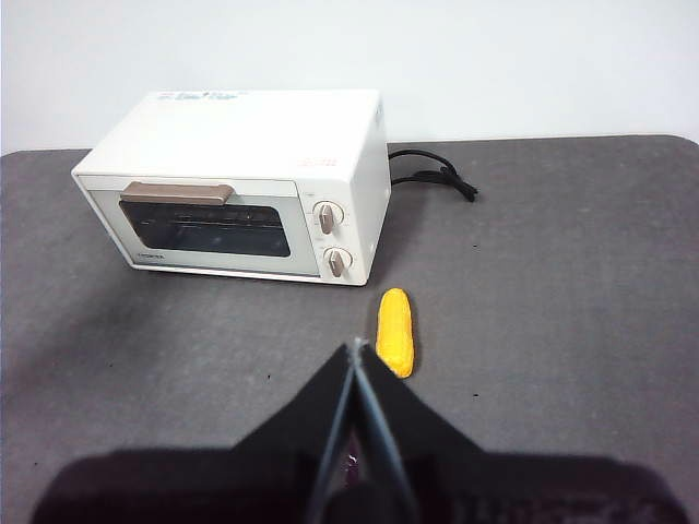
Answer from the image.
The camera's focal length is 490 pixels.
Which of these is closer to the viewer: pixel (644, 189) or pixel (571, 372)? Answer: pixel (571, 372)
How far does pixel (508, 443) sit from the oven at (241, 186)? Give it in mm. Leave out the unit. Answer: 407
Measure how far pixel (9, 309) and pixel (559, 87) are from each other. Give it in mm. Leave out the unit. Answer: 940
